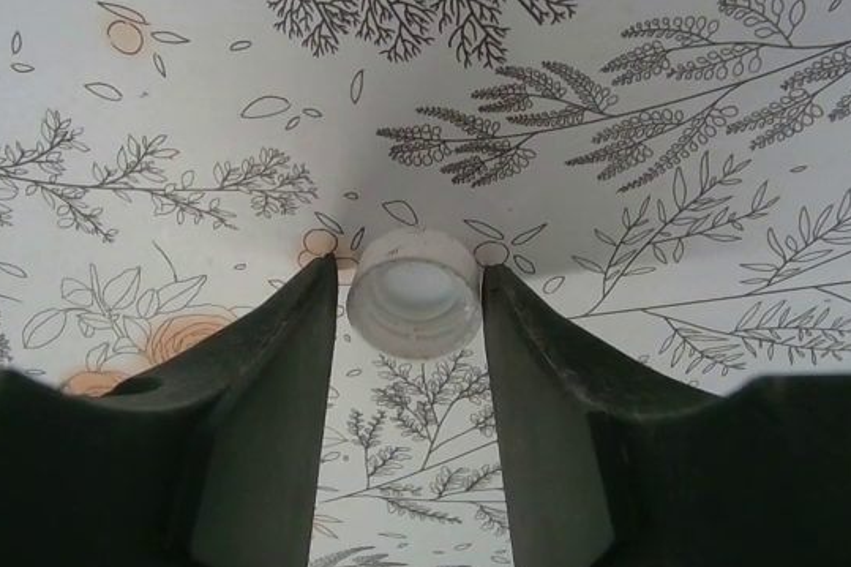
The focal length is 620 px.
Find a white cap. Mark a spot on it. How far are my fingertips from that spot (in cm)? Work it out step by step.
Where the fingertips would meet: at (409, 276), depth ≈ 14.9 cm
White cap: at (416, 289), depth ≈ 14.6 cm
Ahead = object depth - fingertip depth = 14.6 - 14.9 = -0.3 cm
Right of the fingertips ≈ 0.2 cm
Down from the fingertips ≈ 0.3 cm
Distance = √(ahead² + right² + down²) = √((-0.3)² + 0.2² + 0.3²) = 0.5 cm
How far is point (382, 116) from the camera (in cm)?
13.4
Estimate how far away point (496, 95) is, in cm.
13.0
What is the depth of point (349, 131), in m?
0.136
